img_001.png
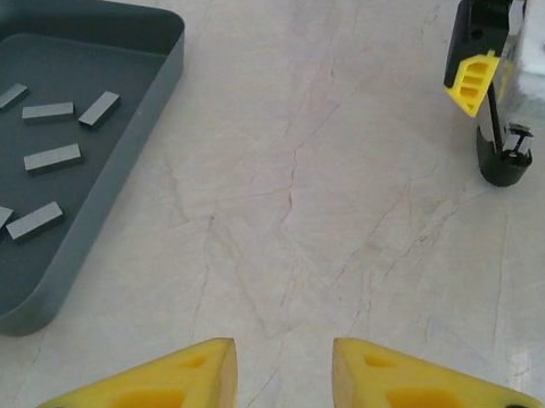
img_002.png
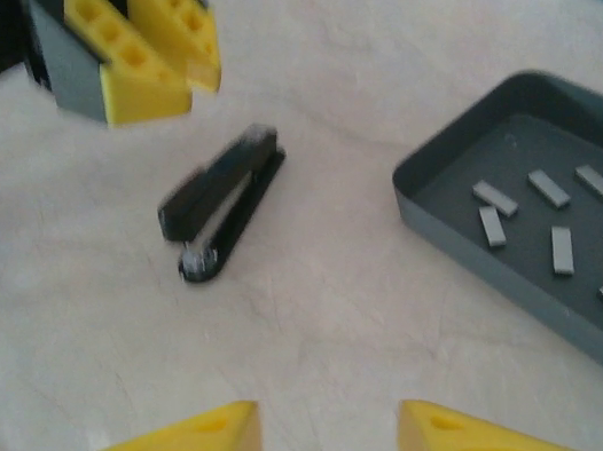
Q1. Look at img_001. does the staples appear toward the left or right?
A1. Left

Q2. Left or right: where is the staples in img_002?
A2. Right

